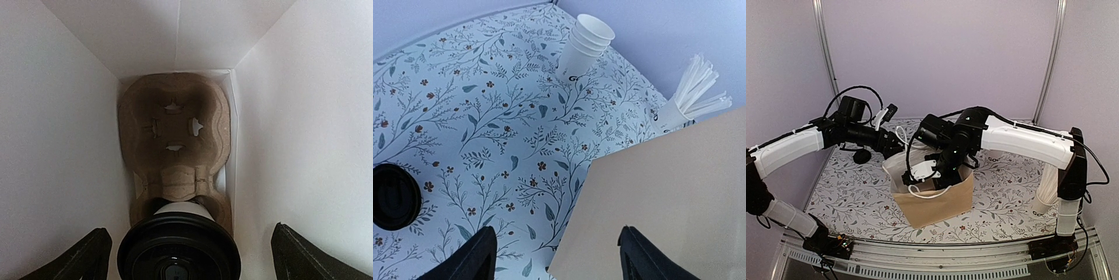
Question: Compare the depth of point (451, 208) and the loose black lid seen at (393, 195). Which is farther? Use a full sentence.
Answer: Of point (451, 208) and the loose black lid seen at (393, 195), the more remote from the camera is point (451, 208).

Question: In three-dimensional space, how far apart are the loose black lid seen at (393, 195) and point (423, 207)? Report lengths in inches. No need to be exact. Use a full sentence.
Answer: Measured point to point, the loose black lid seen at (393, 195) and point (423, 207) are 2in apart.

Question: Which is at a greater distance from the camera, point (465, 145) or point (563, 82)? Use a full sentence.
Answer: Given point (465, 145) and point (563, 82), the farther one from the lens is point (563, 82).

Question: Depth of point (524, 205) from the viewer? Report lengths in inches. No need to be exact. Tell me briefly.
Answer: The range from the camera to point (524, 205) is 12in.

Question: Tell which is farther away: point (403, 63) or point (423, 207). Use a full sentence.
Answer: From the camera's viewpoint, the farther of point (403, 63) and point (423, 207) is point (403, 63).

